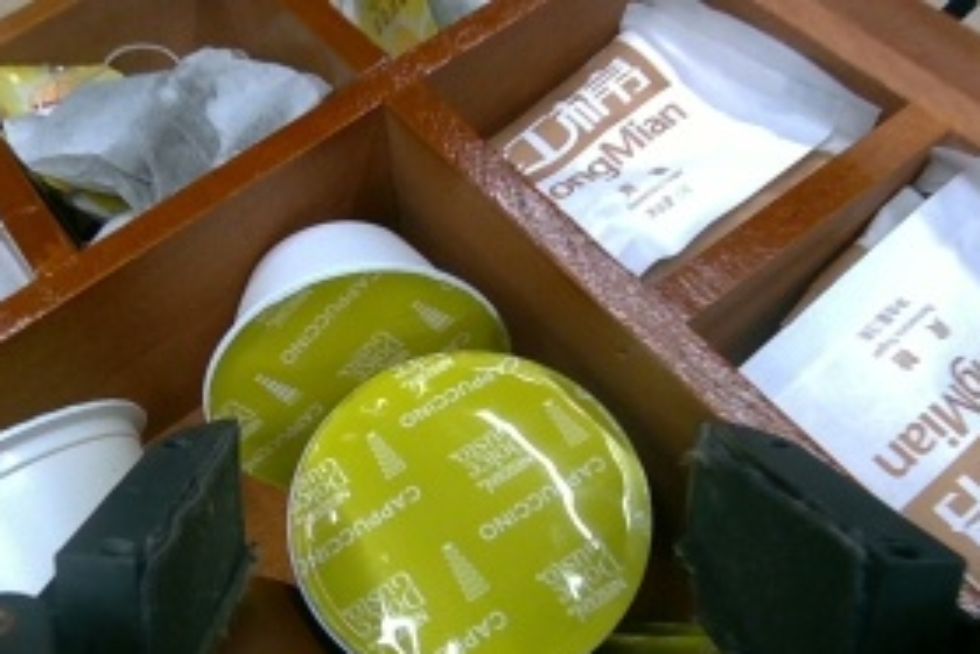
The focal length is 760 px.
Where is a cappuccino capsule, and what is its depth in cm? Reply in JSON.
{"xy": [467, 519], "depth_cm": 10.8}
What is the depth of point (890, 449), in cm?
10.8
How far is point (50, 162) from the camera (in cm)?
12.9
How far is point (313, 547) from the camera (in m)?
0.111
